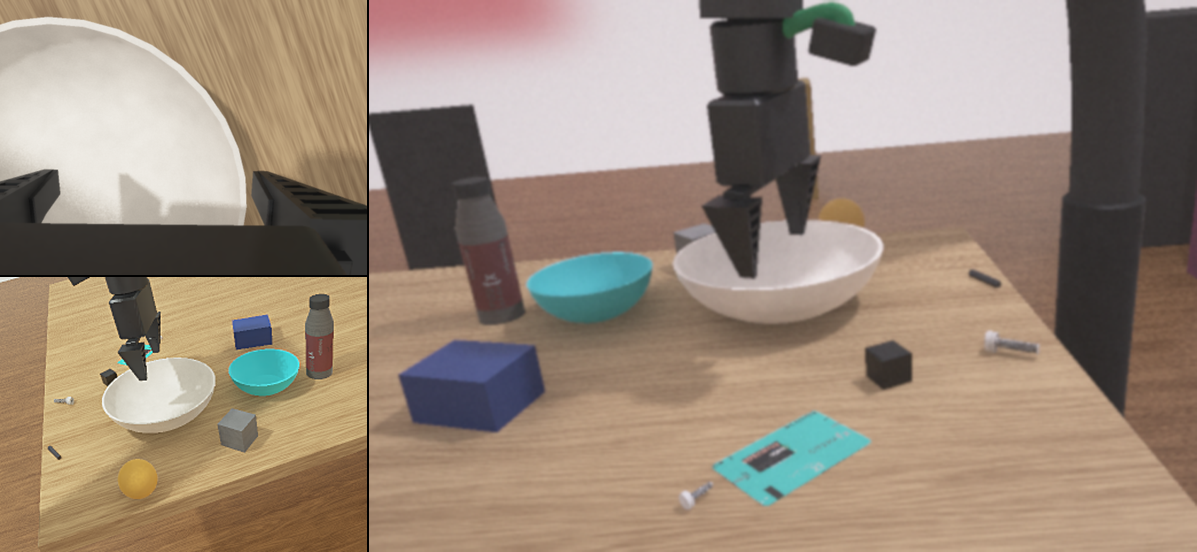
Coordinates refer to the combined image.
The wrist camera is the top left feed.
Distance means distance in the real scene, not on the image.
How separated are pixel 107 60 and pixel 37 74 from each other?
4.4cm

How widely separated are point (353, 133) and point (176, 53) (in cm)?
12.1

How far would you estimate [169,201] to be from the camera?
0.234m

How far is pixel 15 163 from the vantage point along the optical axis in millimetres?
231

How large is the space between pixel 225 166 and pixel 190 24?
86 mm

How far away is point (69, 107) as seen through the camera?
22.0 cm

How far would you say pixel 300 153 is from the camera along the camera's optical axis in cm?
23.0

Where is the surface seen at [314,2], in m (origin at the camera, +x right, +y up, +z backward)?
(0.074, 0.076, -0.203)

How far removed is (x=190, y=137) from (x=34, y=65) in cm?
9.7

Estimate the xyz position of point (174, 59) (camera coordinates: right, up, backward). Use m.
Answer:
(-0.005, 0.047, -0.214)

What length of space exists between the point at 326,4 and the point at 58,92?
0.540ft

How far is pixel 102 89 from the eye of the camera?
213mm

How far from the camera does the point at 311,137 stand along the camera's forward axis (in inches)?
8.93

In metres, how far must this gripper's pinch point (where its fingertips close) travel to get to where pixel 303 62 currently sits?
0.117

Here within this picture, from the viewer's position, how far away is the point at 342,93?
0.218 meters

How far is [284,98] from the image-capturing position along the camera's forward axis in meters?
0.220

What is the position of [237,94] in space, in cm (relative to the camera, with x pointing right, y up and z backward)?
(3.3, 2.7, -22.0)

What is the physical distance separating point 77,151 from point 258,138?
0.385ft

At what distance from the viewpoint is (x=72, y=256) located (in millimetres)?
76
